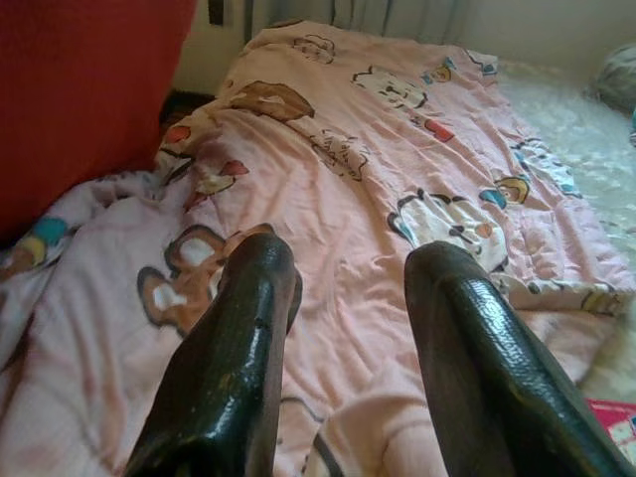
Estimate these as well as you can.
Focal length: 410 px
the spot at pixel (283, 458) camera range = 12.7 inches
the spot at pixel (41, 249) depth estimate = 14.8 inches
nearer of the spot at pixel (227, 106) and the spot at pixel (318, 45) = The spot at pixel (227, 106)
point-to-point distance the spot at pixel (335, 311)–the spot at pixel (318, 45) = 31.6 inches
the spot at pixel (586, 328)/the spot at pixel (375, 383) farther from lens = The spot at pixel (586, 328)
the spot at pixel (335, 311) depth estimate = 17.7 inches
distance the spot at pixel (283, 458) to the spot at pixel (41, 249) = 11.5 inches
